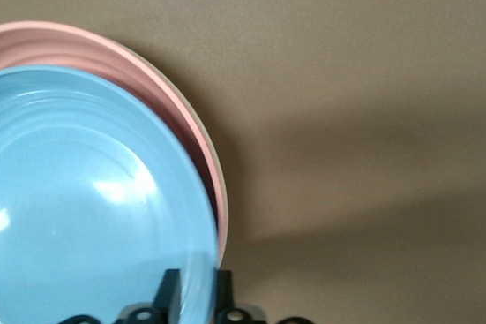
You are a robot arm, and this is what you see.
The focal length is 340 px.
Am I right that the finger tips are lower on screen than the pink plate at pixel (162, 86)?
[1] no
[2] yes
2
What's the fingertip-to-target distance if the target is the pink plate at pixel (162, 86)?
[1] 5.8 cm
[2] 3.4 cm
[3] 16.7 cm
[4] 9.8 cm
4
